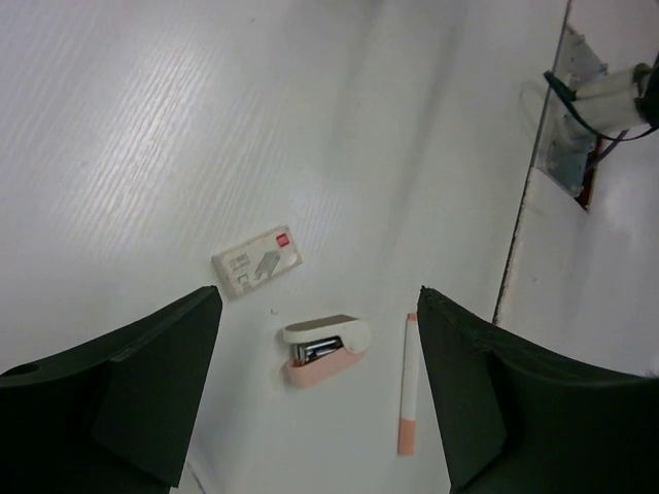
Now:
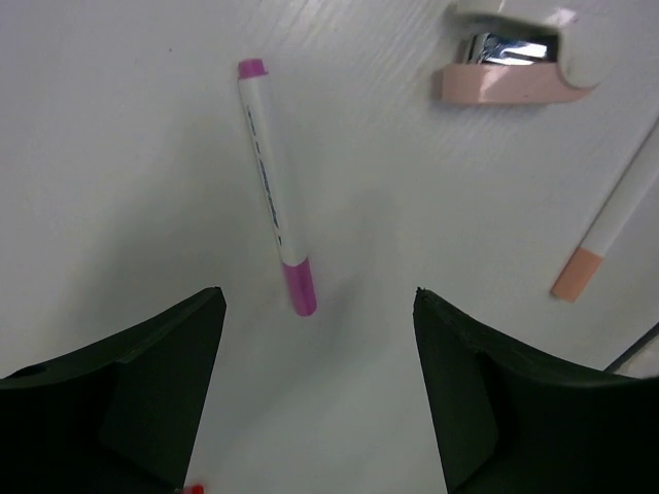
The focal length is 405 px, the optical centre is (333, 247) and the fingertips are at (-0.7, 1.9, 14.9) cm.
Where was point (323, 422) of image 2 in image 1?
out of view
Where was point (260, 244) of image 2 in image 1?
out of view
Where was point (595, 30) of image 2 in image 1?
[355, 327]
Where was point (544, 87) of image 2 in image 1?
[342, 359]
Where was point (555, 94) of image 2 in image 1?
[349, 360]
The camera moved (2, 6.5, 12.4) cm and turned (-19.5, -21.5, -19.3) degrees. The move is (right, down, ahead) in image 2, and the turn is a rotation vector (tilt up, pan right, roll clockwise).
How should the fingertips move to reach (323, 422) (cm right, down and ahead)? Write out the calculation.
Same point in image 1: out of view, so can't triangulate
Estimated depth ≈ 25.1 cm
Right of the camera = (x − centre x) × depth ÷ focal length = (323 − 333) × 25.1 ÷ 405 = -0.6 cm
Down from the camera = (y − centre y) × depth ÷ focal length = (422 − 247) × 25.1 ÷ 405 = 10.8 cm
Offset = (right, down, depth) − fingertips = (-0.6, 10.8, 25.1) − (-0.7, 1.9, 14.9) = (0.1, 8.9, 10.2) cm
Would the fingertips close on that exact spot? no
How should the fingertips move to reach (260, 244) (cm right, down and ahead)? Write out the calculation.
Same point in image 1: out of view, so can't triangulate
Estimated depth ≈ 19.9 cm
Right of the camera = (x − centre x) × depth ÷ focal length = (260 − 333) × 19.9 ÷ 405 = -3.6 cm
Down from the camera = (y − centre y) × depth ÷ focal length = (244 − 247) × 19.9 ÷ 405 = -0.1 cm
Offset = (right, down, depth) − fingertips = (-3.6, -0.1, 19.9) − (-0.7, 1.9, 14.9) = (-2.9, -2.0, 5.0) cm
Would the fingertips close on that exact spot? no
